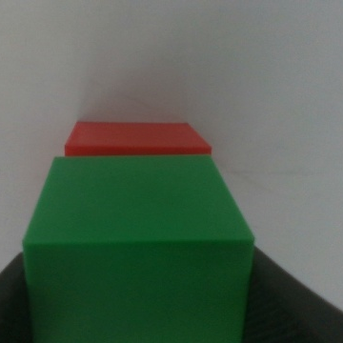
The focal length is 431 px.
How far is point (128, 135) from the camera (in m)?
0.167
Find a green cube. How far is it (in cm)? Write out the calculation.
Location: (136, 242)
Edge pixels: (23, 248), (254, 248)
Span in the image = 254 - 23 = 231 px
True span ≈ 5.1 cm
Depth = focal length * true span / span in the image = 431 * 5.1 / 231 = 9.5 cm
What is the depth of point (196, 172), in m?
0.130
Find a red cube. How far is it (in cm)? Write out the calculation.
Location: (138, 140)
Edge pixels: (68, 139), (204, 139)
Span in the image = 204 - 68 = 136 px
True span ≈ 5.3 cm
Depth = focal length * true span / span in the image = 431 * 5.3 / 136 = 16.8 cm
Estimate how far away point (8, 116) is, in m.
0.188
